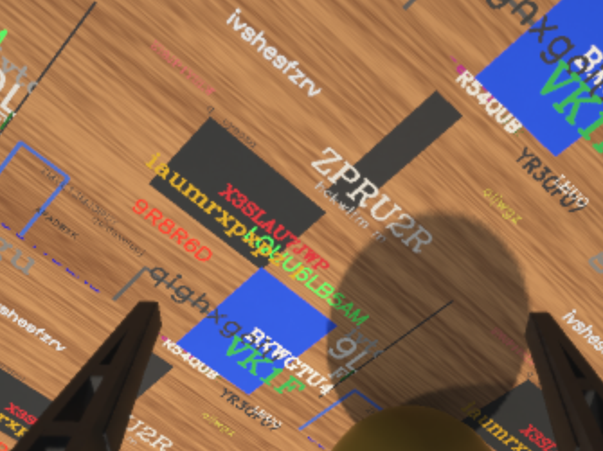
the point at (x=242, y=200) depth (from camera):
20.4 centimetres
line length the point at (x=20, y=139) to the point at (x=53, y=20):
4.4 centimetres
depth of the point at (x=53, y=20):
17.9 centimetres
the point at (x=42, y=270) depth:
23.3 centimetres
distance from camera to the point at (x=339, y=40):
16.9 centimetres
